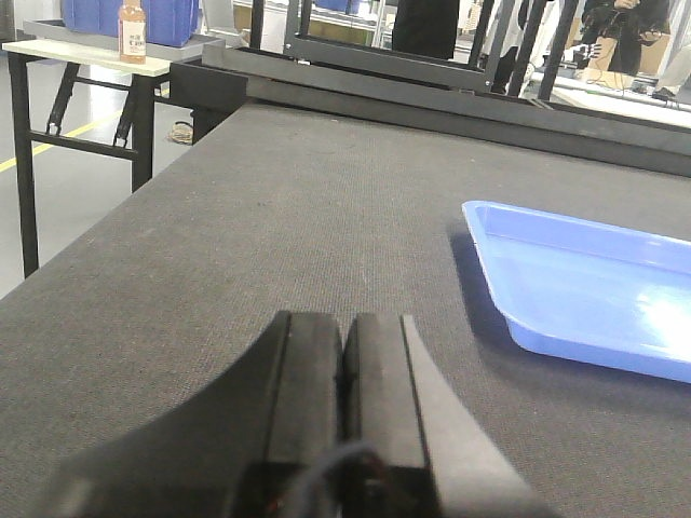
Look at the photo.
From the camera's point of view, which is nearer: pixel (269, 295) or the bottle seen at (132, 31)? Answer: pixel (269, 295)
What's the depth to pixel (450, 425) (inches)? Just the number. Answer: 3.1
